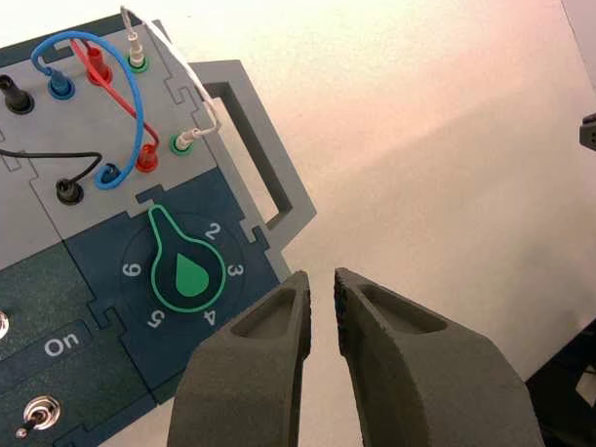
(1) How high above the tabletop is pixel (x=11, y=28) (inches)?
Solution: Approx. 0.0 in.
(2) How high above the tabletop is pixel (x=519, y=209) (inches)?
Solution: Approx. 0.0 in.
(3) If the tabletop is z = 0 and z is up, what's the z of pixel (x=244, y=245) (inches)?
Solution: Approx. 3.3 in.
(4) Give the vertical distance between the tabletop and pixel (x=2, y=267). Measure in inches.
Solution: Approx. 3.3 in.
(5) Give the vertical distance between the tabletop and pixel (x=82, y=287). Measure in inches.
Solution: Approx. 3.3 in.
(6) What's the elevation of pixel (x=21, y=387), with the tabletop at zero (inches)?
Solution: Approx. 3.4 in.
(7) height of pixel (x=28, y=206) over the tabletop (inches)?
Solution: Approx. 3.3 in.
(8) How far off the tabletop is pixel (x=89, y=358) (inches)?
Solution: Approx. 3.4 in.
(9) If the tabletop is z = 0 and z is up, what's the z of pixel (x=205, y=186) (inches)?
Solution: Approx. 3.3 in.
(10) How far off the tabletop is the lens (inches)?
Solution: Approx. 13.8 in.
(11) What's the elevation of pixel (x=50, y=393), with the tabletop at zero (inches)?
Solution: Approx. 3.4 in.
